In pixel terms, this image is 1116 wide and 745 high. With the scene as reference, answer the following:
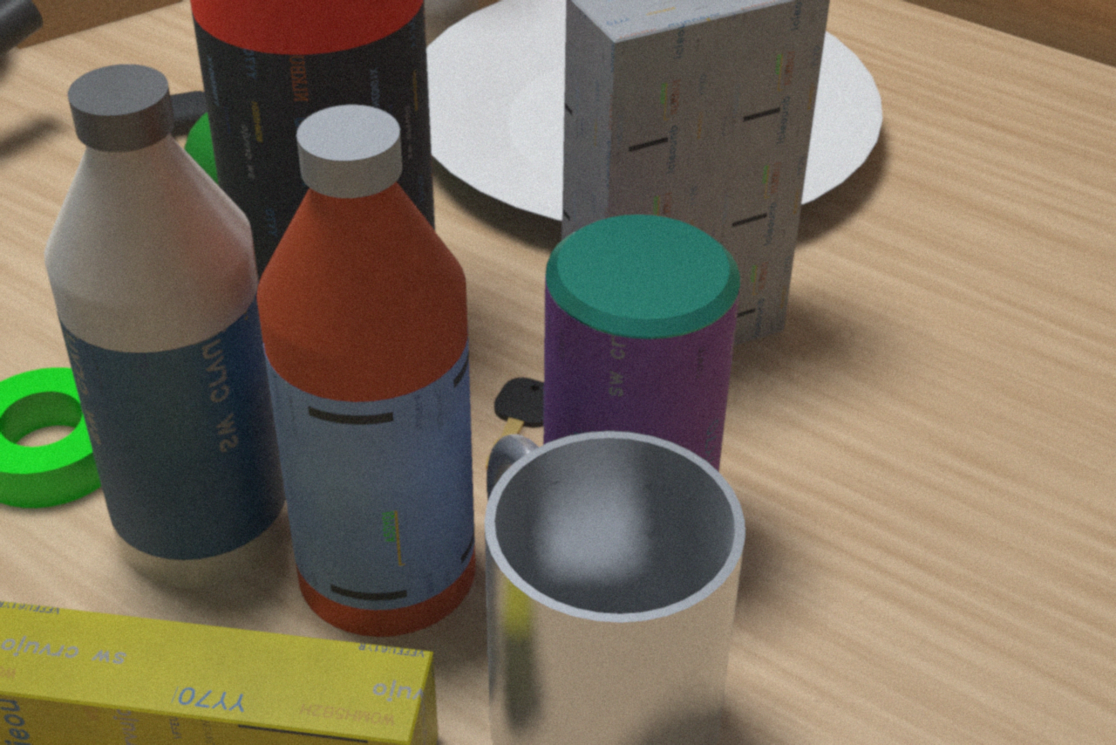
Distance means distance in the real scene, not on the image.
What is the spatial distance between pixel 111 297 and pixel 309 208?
0.072m

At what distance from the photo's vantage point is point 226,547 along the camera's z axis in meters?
0.565

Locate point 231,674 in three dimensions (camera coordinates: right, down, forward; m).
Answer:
(-0.102, 0.095, 0.488)

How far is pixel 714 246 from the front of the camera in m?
0.532

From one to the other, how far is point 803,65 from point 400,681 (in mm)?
281

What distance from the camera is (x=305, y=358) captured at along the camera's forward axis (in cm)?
47.6

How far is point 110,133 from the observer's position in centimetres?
46.6

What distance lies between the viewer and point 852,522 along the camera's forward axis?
23.73 inches

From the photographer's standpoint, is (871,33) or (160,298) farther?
(871,33)

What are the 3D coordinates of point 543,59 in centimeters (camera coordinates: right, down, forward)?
(-0.8, -17.1, 85.2)

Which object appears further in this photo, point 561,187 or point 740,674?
point 561,187

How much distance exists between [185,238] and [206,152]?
232 mm

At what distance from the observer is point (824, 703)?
538mm

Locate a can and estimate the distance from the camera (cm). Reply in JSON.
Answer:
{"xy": [640, 332], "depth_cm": 50.2}

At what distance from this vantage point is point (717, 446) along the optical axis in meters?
0.560

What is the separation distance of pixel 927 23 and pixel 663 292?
0.463 metres

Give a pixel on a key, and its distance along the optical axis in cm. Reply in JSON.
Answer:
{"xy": [520, 406], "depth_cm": 64.6}

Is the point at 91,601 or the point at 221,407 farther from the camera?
the point at 91,601

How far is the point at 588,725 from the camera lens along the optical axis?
0.469 m
